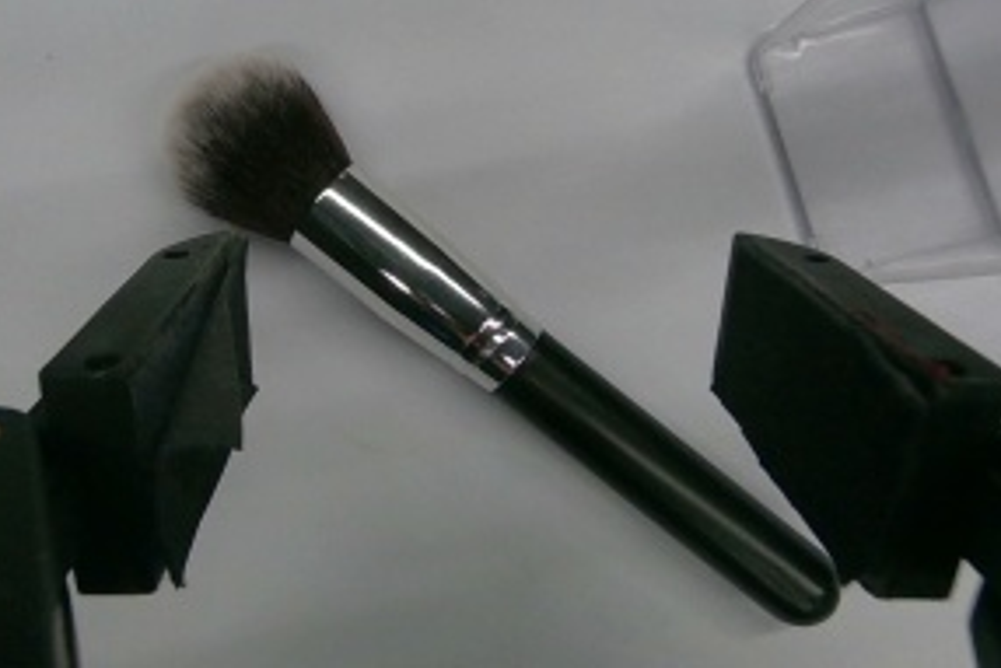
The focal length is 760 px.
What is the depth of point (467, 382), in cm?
16.3
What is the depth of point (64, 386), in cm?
6.7
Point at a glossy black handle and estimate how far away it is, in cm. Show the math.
Pixel: (579, 410)
Edge pixels: (522, 365), (832, 611)
Size in the image = sqrt((832 - 522)^2 + (611 - 365)^2) = 396 px
Physical size ≈ 7.7 cm
Depth = focal length * physical size / size in the image = 760 * 7.7 / 396 = 14.8 cm
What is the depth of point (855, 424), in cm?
7.5
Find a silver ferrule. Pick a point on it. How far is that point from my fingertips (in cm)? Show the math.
Where the fingertips would meet: at (478, 299), depth ≈ 11.4 cm
Silver ferrule: at (358, 239), depth ≈ 14.8 cm
Forward = object depth - fingertip depth = 14.8 - 11.4 = 3.4 cm
Right of the fingertips ≈ -2.0 cm
Down from the fingertips ≈ -0.9 cm
Distance = sqrt(forward^2 + right^2 + down^2) = sqrt(3.4^2 + (-2.0)^2 + (-0.9)^2) = 4.0 cm
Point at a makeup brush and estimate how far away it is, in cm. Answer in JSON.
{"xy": [267, 173], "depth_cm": 14.5}
